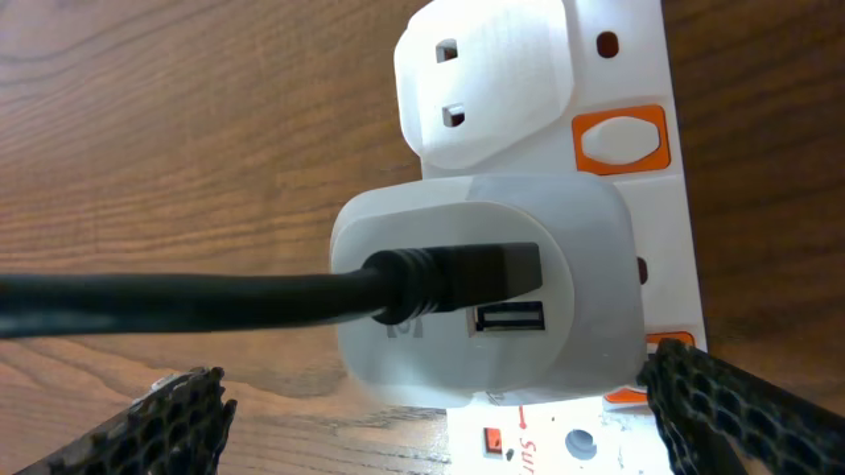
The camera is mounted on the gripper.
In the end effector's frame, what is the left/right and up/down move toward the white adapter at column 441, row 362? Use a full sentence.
Lining the jaws up with the white adapter at column 441, row 362 requires a translation of 5 mm right and 13 mm up.

